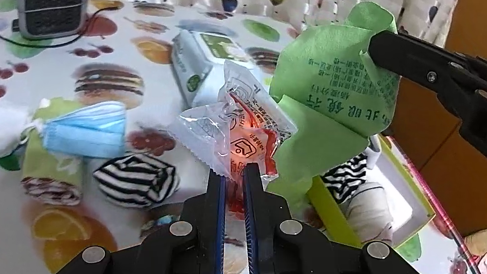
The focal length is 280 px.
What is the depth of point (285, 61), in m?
0.165
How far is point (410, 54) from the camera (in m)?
0.113
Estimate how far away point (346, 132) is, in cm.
15.9
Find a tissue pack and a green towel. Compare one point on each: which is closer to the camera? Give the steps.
Tissue pack: pixel (199, 55), depth: about 34.4 cm
Green towel: pixel (52, 177), depth: about 19.0 cm
Comparison: 19.0 < 34.4
Closer: green towel
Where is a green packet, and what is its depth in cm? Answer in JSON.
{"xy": [329, 86], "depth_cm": 15.4}
